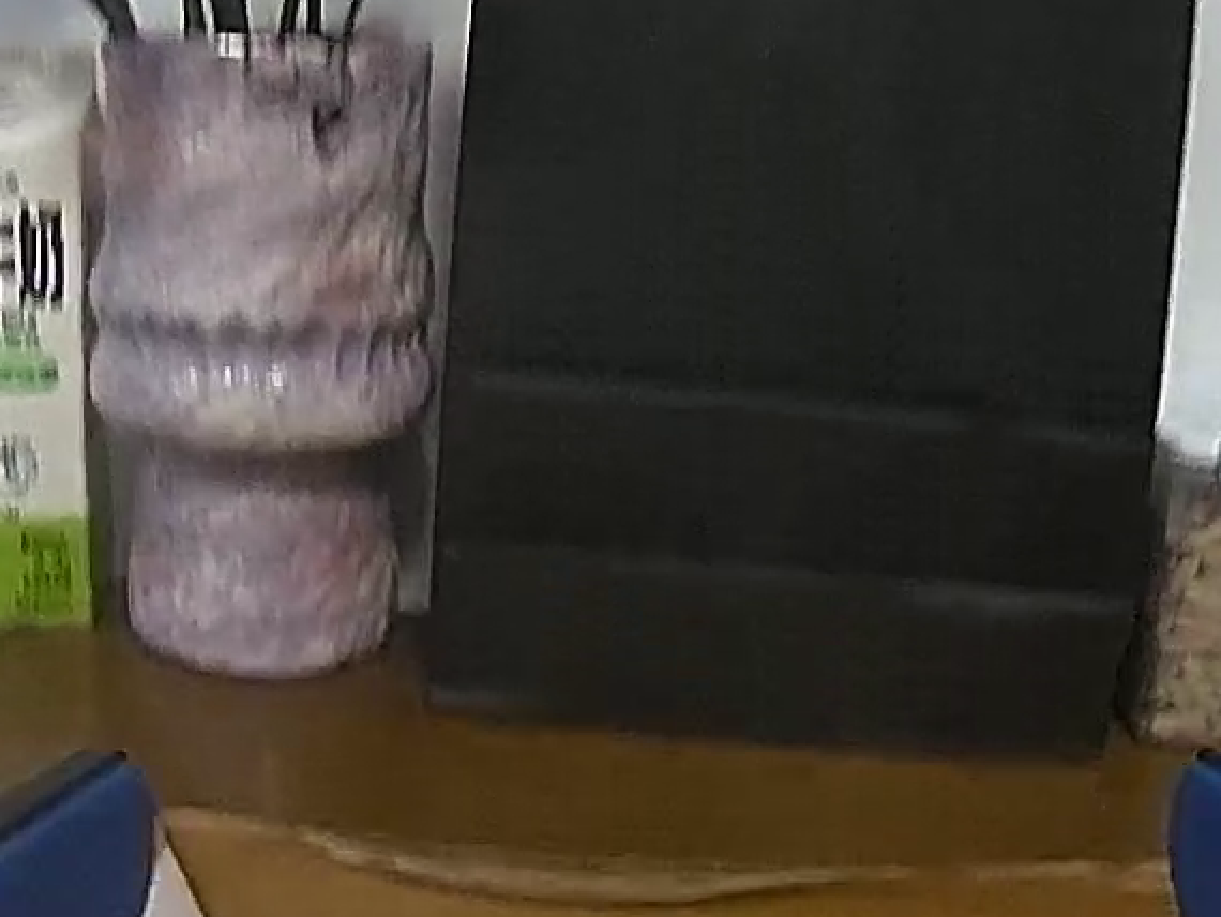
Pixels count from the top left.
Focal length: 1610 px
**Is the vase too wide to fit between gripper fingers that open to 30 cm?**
no

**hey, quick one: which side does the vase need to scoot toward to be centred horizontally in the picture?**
right

